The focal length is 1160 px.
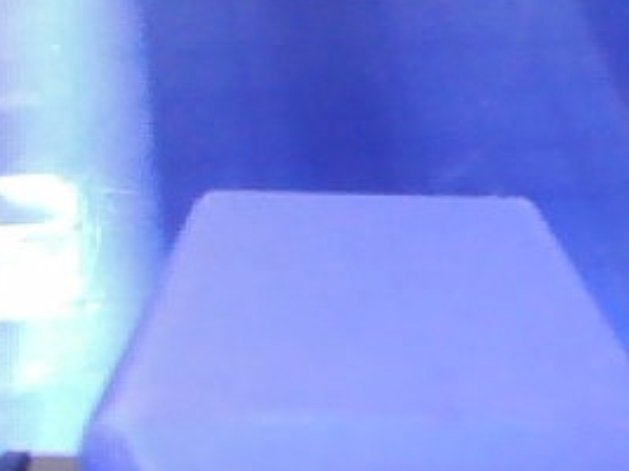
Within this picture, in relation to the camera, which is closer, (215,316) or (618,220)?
(215,316)

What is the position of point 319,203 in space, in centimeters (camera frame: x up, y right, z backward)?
(0.4, 0.0, -13.3)

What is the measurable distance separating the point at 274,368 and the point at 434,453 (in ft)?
0.05

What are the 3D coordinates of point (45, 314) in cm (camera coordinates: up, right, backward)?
(-2.5, -8.6, -37.3)

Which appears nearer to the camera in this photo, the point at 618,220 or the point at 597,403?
the point at 597,403

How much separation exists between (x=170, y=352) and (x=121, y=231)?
310 mm

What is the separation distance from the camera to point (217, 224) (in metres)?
0.12

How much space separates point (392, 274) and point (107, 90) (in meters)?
0.34

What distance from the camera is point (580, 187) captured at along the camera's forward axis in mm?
426

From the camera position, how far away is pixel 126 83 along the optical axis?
44.1 cm

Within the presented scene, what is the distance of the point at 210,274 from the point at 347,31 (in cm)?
37.2

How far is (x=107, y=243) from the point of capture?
0.39m

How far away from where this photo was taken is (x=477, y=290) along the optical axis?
10.4 cm

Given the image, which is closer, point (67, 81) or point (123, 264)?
point (123, 264)

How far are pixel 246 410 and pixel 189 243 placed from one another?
3.7 centimetres

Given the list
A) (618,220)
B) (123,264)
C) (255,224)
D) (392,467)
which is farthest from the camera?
(618,220)

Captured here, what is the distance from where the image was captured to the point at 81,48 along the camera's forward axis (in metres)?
0.45

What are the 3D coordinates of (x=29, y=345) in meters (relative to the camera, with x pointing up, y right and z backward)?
(-0.034, -0.089, -0.365)

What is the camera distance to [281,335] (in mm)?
96

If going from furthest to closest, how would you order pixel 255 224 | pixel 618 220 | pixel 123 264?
pixel 618 220 → pixel 123 264 → pixel 255 224

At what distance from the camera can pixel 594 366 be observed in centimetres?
9.1

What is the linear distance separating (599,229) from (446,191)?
0.06 meters

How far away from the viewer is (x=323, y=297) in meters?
0.10
